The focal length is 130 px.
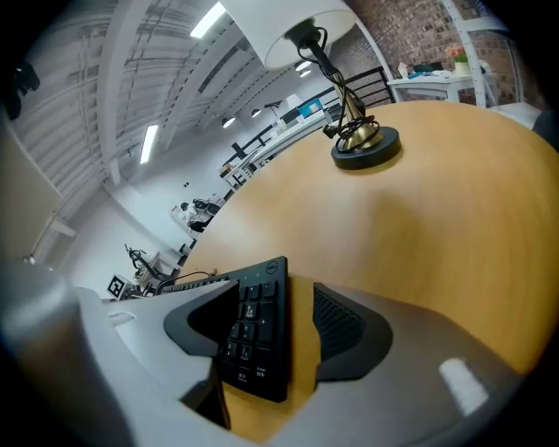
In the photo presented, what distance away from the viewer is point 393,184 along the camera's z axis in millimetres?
127

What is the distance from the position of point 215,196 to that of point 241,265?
16.661ft

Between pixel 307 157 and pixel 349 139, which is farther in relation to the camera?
pixel 307 157

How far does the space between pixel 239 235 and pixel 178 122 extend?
14.733 ft

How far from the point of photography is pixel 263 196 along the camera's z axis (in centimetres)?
36.3

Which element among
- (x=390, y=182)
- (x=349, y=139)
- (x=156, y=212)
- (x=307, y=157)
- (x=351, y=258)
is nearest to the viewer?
(x=351, y=258)

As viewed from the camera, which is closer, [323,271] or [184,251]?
[323,271]

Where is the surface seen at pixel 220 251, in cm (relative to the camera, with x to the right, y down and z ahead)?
(-13.1, 7.4, 29.5)

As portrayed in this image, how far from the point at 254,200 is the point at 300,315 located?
0.330 m

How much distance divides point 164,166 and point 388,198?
5.491 m

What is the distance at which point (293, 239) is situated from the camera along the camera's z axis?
0.584ft

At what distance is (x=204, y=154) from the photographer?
186.88 inches

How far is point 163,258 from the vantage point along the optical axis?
10.057ft

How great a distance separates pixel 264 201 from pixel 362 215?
0.243 metres

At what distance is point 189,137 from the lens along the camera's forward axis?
13.929 feet

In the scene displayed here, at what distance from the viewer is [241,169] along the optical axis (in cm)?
231.1

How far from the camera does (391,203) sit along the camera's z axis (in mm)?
115

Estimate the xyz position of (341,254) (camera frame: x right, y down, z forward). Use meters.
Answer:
(0.066, 0.033, 0.120)

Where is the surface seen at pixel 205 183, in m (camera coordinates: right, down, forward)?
(-2.714, -1.439, 4.676)

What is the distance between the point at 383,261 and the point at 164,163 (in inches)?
218.42

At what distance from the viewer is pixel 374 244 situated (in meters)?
0.104

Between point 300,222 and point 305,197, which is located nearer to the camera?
point 300,222

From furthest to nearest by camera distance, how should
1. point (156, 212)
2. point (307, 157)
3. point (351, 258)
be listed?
point (156, 212) → point (307, 157) → point (351, 258)
